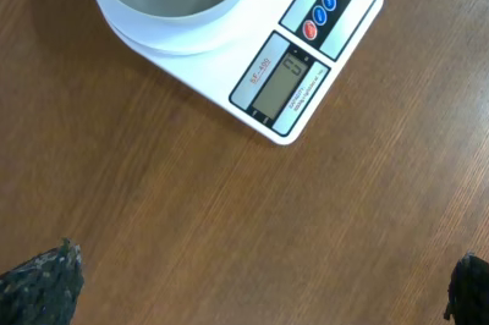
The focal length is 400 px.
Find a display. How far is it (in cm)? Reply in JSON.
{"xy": [280, 84], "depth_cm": 31.5}
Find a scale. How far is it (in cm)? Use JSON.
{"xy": [259, 59], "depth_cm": 31.4}
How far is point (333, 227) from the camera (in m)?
0.320
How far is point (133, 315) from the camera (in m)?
0.316
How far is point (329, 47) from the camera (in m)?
0.320
